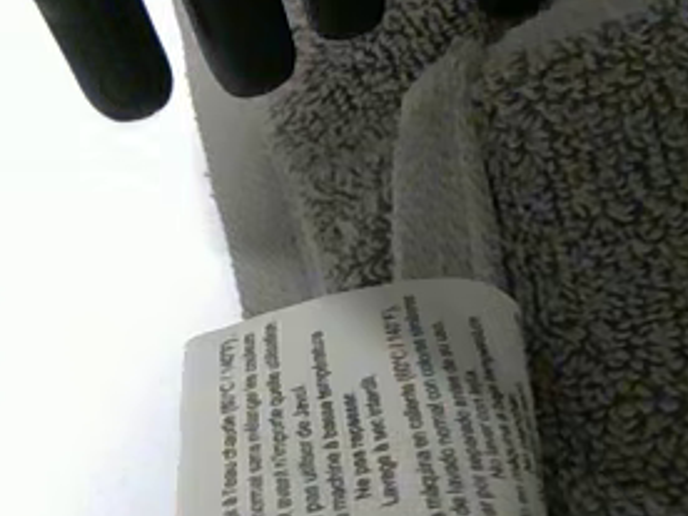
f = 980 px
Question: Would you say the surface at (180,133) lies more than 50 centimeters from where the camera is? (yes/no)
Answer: no

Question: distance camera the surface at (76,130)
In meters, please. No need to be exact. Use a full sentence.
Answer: The estimated depth of the surface at (76,130) from the camera is 0.37 meters.

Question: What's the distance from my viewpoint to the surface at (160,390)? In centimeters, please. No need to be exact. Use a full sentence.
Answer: The distance between the lens and the surface at (160,390) is 31 centimeters.

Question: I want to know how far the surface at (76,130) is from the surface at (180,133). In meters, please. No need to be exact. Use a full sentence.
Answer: Measured point to point, the surface at (76,130) and the surface at (180,133) are 0.05 meters apart.

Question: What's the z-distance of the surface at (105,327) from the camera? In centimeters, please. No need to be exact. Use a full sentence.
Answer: Relative to the camera, the surface at (105,327) sits at a depth of 33 centimeters.

